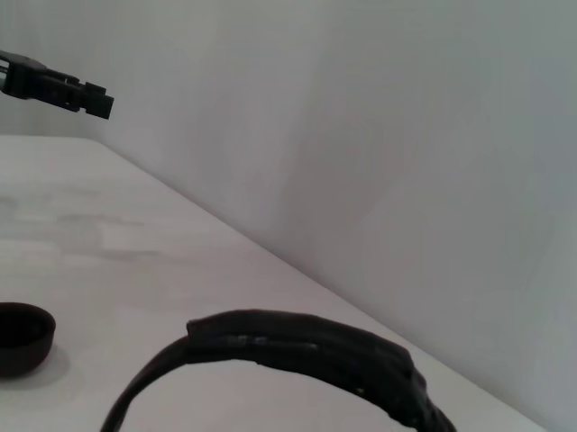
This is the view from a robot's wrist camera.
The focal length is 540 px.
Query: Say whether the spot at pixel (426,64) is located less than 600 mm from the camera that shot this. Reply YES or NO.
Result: YES
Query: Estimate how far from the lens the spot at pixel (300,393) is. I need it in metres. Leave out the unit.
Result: 0.383
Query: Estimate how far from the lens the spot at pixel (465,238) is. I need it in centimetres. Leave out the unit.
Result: 45.4
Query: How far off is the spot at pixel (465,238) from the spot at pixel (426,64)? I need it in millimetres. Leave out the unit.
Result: 149
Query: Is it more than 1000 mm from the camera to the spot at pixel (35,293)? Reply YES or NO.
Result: NO
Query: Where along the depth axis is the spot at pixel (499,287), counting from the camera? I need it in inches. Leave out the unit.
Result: 17.3
